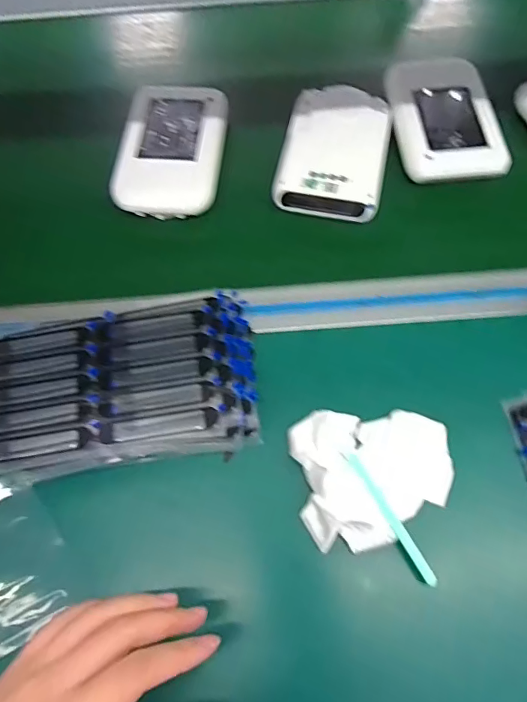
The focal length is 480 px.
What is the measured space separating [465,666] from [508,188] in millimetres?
488

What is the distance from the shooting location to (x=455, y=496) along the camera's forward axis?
0.529m

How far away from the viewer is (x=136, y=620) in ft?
0.793

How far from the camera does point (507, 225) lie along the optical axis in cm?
52.4

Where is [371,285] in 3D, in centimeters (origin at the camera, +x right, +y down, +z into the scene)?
(9.7, -5.9, 43.0)

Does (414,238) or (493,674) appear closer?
(493,674)

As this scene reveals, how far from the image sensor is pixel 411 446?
35.3 centimetres

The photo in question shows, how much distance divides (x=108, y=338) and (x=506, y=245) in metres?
0.437

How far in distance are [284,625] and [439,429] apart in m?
0.336

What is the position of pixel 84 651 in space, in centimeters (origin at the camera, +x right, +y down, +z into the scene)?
(-8.4, 14.2, 22.6)

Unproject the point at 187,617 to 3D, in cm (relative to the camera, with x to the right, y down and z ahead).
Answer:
(-4.0, 14.1, 25.2)

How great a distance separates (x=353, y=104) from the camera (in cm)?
48.1

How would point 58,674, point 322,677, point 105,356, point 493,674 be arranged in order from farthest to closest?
point 322,677 > point 493,674 > point 105,356 > point 58,674

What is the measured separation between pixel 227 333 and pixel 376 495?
0.155 metres

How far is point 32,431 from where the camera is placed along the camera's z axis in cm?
32.0

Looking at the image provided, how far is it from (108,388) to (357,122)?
345 mm

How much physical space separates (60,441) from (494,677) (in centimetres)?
44.5

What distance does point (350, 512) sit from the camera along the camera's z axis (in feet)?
1.044

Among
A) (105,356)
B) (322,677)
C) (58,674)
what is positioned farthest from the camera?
(322,677)

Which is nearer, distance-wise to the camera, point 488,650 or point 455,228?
point 488,650

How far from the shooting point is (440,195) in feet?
1.772

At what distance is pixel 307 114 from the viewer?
1.553 feet

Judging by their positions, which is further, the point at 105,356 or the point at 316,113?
the point at 316,113
